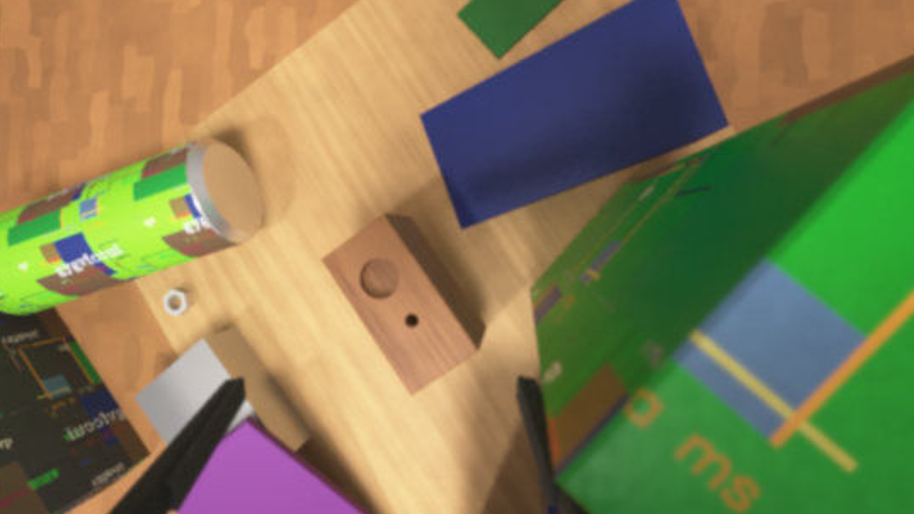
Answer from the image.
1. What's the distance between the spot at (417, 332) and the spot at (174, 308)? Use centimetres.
15.1
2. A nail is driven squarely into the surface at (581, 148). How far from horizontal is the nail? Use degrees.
72
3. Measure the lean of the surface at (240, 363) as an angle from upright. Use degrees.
0
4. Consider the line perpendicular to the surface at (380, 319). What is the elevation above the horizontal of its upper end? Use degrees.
90
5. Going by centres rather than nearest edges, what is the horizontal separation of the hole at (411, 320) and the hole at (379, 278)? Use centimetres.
2.2
